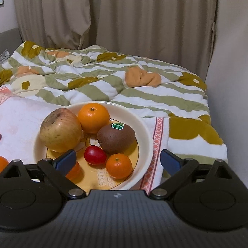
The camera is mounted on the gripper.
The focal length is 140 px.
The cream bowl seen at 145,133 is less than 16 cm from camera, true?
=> no
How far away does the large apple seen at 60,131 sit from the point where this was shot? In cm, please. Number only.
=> 18.8
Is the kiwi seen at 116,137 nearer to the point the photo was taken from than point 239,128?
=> yes
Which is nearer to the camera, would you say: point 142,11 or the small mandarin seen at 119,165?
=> small mandarin seen at 119,165
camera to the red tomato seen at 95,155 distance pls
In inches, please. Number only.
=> 8.1
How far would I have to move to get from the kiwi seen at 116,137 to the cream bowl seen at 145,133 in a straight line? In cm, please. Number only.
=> 5.3
